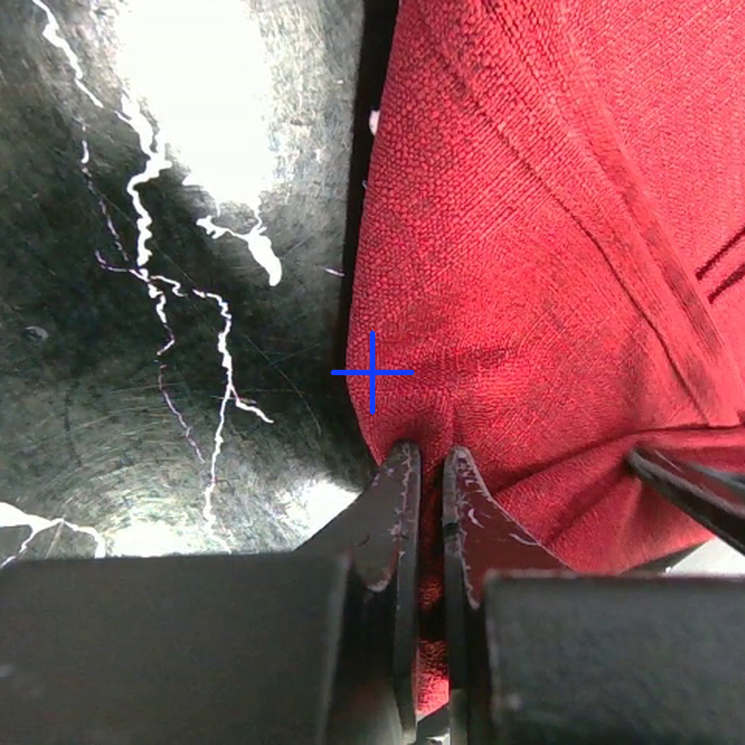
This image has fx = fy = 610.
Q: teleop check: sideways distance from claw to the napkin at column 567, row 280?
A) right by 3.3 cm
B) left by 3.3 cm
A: A
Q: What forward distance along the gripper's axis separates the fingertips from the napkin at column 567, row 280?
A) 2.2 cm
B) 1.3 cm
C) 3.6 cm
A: C
